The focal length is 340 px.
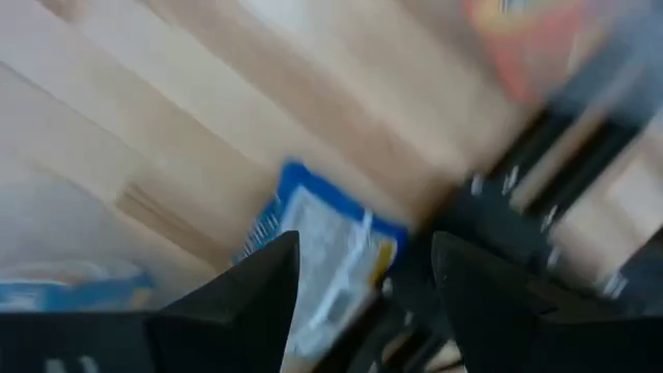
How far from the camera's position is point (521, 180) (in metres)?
0.229

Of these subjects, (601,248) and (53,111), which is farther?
(601,248)

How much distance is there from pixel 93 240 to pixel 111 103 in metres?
0.088

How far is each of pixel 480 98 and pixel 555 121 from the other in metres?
0.054

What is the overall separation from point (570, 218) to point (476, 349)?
0.207 metres

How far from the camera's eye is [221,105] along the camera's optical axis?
0.208m

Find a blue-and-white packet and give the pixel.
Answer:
(329, 249)

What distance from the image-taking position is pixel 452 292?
0.091 metres

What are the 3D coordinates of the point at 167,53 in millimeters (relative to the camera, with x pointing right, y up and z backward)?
(-100, 80, -198)

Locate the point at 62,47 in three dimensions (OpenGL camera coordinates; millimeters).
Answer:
(-156, 81, -190)

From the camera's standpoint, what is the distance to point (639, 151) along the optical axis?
235 mm

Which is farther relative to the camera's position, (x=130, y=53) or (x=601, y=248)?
(x=601, y=248)

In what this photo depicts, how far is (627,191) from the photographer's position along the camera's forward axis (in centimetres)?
24.2

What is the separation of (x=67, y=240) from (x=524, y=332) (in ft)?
0.829

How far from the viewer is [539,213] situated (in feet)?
0.758

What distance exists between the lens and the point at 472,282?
0.080 meters

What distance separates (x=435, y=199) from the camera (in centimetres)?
24.1
